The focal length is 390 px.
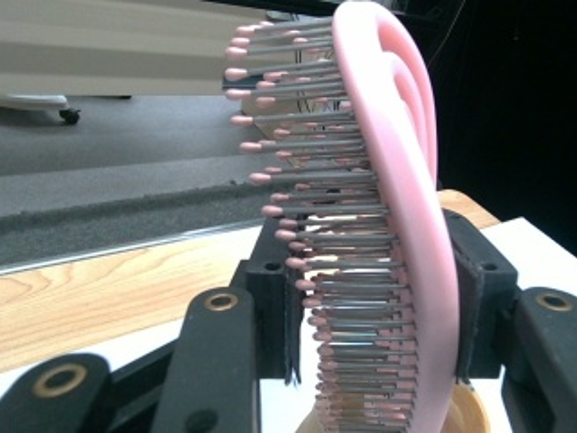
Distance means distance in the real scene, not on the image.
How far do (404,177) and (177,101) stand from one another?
203.7cm

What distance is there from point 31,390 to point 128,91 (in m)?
1.292

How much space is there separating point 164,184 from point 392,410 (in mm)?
1418

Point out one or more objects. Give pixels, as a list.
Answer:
- brush (390, 224)

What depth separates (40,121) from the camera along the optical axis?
1.576 m

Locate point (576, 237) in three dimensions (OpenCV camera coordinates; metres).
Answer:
(0.795, 0.058, 1.013)

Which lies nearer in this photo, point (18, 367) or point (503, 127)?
point (18, 367)

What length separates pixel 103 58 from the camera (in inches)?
44.20

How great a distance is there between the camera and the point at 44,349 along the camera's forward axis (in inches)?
9.75

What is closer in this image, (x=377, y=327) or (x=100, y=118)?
(x=377, y=327)

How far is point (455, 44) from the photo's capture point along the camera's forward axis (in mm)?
1210

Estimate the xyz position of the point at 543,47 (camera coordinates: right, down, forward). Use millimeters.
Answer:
(711, -471, 1027)

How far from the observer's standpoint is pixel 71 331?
0.264 m

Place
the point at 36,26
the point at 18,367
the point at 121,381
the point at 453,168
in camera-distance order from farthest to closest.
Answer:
the point at 453,168 → the point at 36,26 → the point at 18,367 → the point at 121,381

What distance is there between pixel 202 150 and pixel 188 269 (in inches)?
54.36

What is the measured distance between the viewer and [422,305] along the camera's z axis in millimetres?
73

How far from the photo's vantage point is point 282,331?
0.082m

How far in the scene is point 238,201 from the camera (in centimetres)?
143.4
